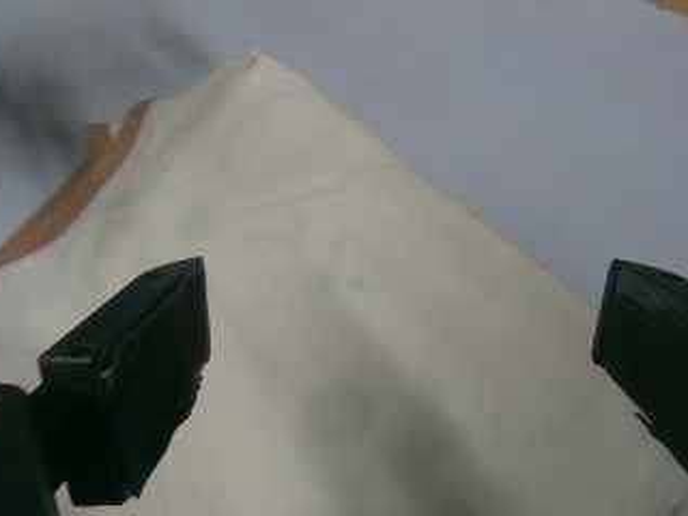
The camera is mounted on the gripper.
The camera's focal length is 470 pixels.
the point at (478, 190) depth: 20.2 centimetres
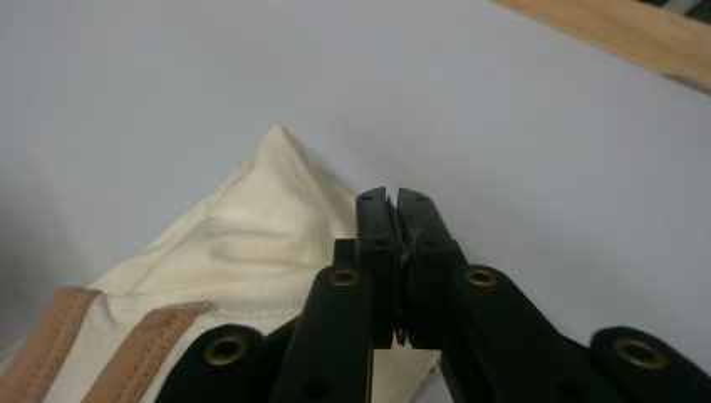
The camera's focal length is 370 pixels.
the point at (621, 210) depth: 16.3 centimetres
